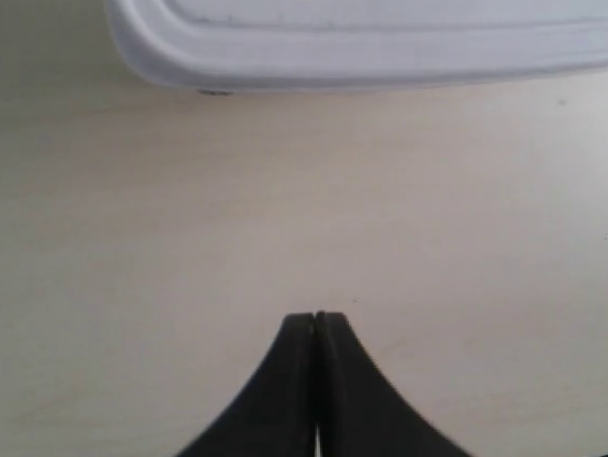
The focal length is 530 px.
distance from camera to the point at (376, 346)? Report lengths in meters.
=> Roughly 0.239m
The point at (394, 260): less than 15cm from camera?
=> Nope
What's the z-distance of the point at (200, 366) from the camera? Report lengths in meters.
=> Roughly 0.217m
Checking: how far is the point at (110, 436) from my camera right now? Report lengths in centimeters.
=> Roughly 21.1cm
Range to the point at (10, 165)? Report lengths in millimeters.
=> Roughly 190mm
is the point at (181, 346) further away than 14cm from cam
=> Yep
